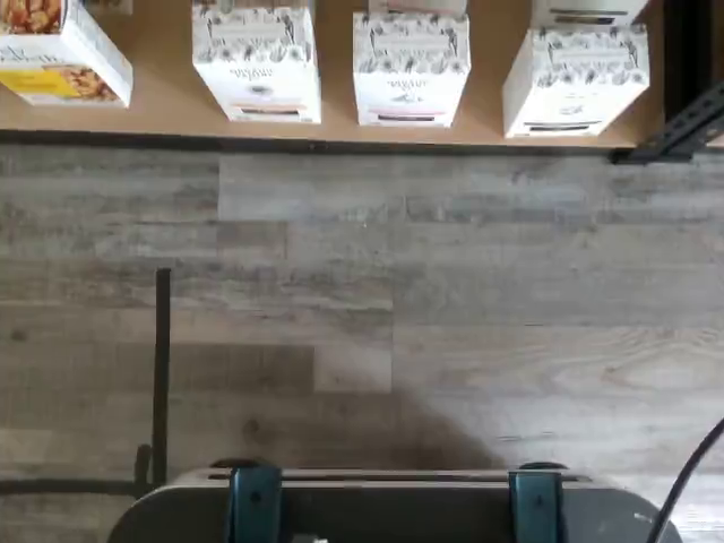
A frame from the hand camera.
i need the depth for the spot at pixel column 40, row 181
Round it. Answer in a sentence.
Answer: The depth of the spot at pixel column 40, row 181 is 96 centimetres.
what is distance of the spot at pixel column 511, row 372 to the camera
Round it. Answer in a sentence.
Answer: The z-distance from the camera to the spot at pixel column 511, row 372 is 92 centimetres.
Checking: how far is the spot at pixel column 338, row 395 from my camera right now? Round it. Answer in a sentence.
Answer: The range from the camera to the spot at pixel column 338, row 395 is 93 centimetres.
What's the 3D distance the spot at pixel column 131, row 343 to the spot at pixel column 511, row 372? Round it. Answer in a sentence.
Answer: The actual distance between the spot at pixel column 131, row 343 and the spot at pixel column 511, row 372 is close to 52 centimetres.
